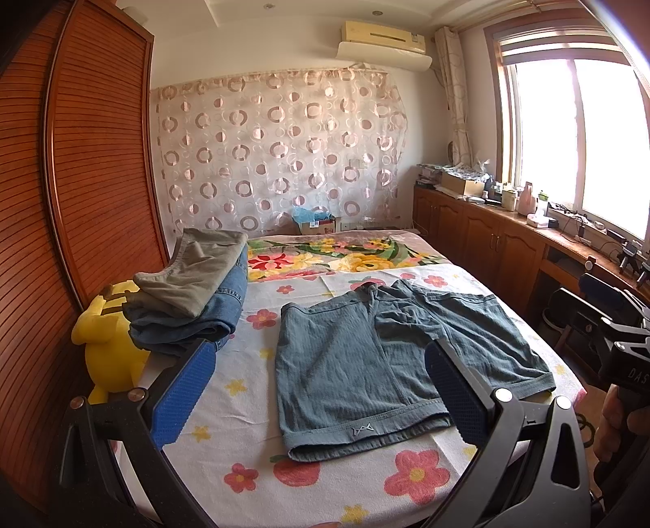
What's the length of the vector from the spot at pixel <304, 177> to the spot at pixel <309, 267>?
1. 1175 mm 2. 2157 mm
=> 1
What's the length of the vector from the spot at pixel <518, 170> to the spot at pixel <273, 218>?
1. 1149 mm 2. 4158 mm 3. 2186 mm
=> 3
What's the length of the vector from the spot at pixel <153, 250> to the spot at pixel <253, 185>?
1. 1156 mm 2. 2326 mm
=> 1
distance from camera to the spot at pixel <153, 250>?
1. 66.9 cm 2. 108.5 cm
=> 2
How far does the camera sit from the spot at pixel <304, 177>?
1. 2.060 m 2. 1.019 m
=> 1
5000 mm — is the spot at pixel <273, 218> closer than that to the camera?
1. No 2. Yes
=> 2
